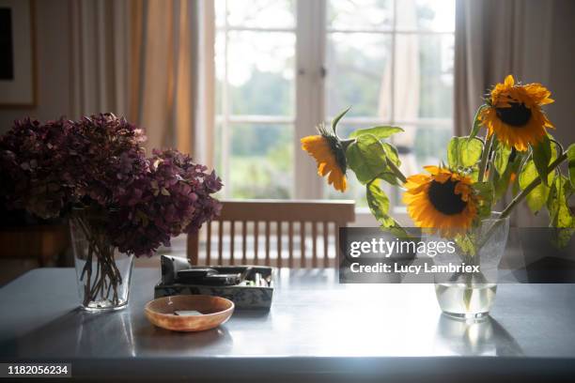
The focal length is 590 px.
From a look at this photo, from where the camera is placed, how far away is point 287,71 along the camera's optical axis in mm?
3049

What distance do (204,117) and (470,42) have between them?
1.32 m

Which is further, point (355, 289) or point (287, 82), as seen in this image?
point (287, 82)

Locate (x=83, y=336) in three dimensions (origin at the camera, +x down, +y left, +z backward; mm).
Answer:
(263, 371, -1071)

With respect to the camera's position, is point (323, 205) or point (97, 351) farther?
point (323, 205)

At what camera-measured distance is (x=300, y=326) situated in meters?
1.14

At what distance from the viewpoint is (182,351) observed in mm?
991

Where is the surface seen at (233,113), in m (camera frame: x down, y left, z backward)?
(-0.41, 0.28, -3.06)

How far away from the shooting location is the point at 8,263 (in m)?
2.95

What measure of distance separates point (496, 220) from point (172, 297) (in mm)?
644

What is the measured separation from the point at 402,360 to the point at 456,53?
84.9 inches

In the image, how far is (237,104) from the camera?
306 cm

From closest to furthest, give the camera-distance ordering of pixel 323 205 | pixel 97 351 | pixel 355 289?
pixel 97 351 < pixel 355 289 < pixel 323 205

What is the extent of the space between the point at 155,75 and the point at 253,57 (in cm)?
52

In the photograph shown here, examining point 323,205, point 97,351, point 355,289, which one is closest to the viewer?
point 97,351

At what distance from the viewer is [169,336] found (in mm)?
1071

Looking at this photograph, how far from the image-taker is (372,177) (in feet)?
3.61

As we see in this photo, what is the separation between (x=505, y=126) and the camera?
3.28 feet

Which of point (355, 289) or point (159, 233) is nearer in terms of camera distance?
point (159, 233)

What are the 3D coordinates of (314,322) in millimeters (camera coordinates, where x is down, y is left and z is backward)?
(258, -53, -1165)

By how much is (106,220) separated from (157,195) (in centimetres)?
13

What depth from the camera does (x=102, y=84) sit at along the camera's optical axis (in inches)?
111

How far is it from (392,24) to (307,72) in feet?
1.62
